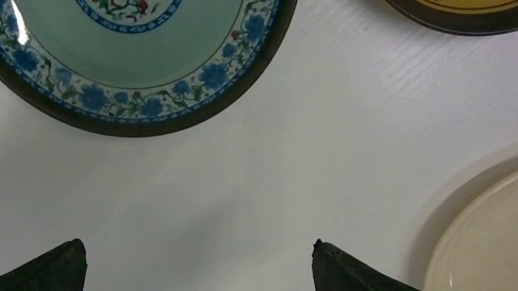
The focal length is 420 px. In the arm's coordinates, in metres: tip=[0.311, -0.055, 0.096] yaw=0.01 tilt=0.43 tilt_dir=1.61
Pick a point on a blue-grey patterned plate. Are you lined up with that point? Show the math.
Blue-grey patterned plate: at (122, 31)
Where the gripper would land: (205, 164)
Offset right in the image ≈ -0.037 m
Offset up in the image ≈ 0.069 m
Image right, in the arm's axes = (cos(yaw), sin(yaw)) = (cos(0.01), sin(0.01)) = (1.000, 0.010)
Image up, in the arm's axes = (-sin(yaw), cos(yaw)) = (-0.010, 1.000)
Move = offset right × image right + offset up × image up = -0.037 × (1.000, 0.010) + 0.069 × (-0.010, 1.000) = (-0.038, 0.069) m
Goal = tip + move = (0.311, -0.055) + (-0.038, 0.069) = (0.273, 0.014) m
Length of the move = √((-0.038)² + 0.069²) = 0.079 m
Lined up (within 0.02 m)? 0.079 ≥ 0.02, so no
